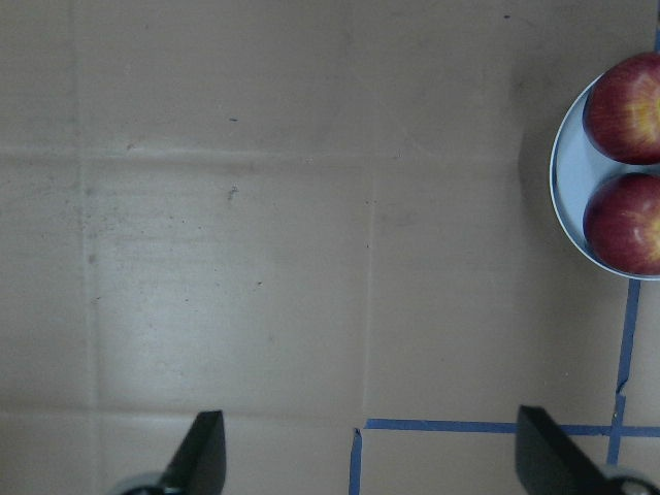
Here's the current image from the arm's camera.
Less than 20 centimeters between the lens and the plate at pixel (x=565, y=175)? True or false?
False
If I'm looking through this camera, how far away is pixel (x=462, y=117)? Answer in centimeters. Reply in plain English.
In this image, the depth of pixel (x=462, y=117) is roughly 39.5 centimeters.
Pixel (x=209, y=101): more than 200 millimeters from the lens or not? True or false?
True
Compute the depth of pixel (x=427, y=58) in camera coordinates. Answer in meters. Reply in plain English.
In camera coordinates, pixel (x=427, y=58) has a depth of 0.389 meters.
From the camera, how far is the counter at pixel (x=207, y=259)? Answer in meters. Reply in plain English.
The z-distance from the camera to the counter at pixel (x=207, y=259) is 0.415 meters.
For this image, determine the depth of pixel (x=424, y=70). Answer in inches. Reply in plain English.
The camera sees pixel (x=424, y=70) at a depth of 15.4 inches.
